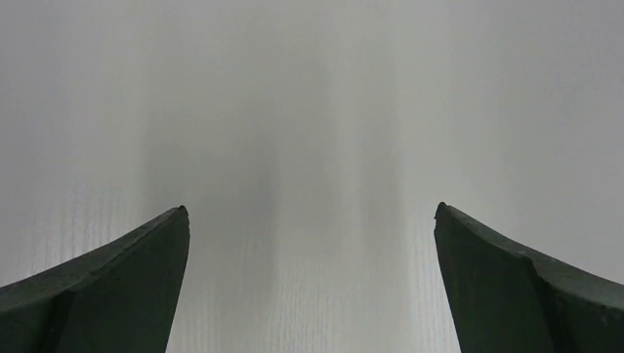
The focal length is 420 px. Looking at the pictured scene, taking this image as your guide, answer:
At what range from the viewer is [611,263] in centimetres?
32.0

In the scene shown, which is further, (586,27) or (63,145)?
(586,27)

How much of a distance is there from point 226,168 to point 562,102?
26.7 cm

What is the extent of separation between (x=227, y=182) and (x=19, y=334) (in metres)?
0.179

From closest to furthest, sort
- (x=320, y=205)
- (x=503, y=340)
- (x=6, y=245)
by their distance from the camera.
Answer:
(x=503, y=340)
(x=6, y=245)
(x=320, y=205)

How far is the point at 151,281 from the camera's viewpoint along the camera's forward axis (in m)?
0.114

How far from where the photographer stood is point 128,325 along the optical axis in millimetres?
100

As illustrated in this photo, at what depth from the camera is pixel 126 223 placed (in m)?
0.224

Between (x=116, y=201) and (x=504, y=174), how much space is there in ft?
0.831

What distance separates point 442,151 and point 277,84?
0.397 feet

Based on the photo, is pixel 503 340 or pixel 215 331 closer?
pixel 503 340

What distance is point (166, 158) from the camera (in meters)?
0.234

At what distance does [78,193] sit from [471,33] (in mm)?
280

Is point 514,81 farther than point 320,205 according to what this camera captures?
Yes

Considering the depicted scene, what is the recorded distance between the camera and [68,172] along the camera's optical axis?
0.218 m

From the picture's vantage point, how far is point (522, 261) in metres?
0.093

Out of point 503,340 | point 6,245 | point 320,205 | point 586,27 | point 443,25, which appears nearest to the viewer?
point 503,340

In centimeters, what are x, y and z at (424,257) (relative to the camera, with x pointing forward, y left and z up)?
(27.3, -7.2, -5.3)

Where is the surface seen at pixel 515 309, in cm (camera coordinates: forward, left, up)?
(9.0, -4.4, -2.9)

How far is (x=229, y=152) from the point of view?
0.245 m

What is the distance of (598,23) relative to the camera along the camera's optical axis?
353mm

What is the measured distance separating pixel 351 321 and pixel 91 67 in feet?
0.673

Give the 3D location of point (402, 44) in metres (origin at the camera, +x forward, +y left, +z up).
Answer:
(0.290, -0.063, 0.092)
